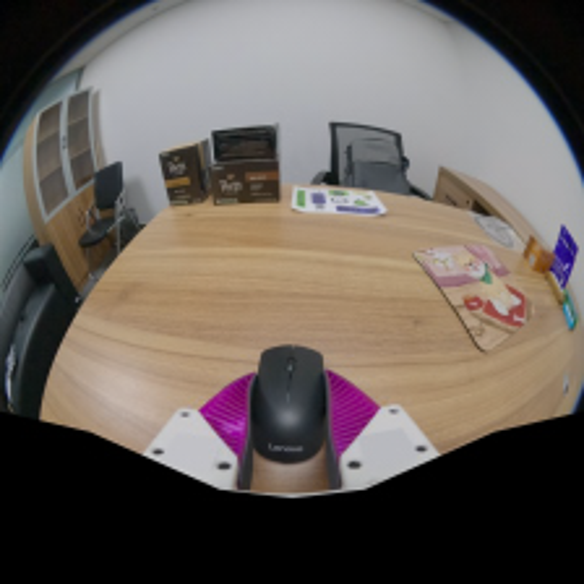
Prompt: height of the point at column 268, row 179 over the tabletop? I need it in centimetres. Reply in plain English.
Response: It's 5.5 centimetres up.

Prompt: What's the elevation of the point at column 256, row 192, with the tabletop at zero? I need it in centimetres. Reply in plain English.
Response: It's 2.5 centimetres up.

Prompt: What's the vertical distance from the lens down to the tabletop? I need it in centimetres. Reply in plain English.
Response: The camera is at 19.9 centimetres.

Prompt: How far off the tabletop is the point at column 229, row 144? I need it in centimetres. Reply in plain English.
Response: Its height is 13.5 centimetres.

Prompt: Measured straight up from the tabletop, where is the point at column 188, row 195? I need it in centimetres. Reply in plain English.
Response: It's 2.8 centimetres up.

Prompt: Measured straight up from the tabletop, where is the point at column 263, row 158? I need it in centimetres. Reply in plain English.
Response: Its height is 9.9 centimetres.

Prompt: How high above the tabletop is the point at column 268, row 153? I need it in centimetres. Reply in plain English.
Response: It's 10.8 centimetres up.

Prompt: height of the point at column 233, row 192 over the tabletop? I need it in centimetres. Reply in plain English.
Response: Its height is 2.9 centimetres.

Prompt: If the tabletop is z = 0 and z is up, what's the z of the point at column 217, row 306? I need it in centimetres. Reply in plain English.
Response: Its height is 0.0 centimetres.

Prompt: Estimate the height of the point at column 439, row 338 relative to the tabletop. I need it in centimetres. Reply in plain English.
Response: It's 0.0 centimetres up.

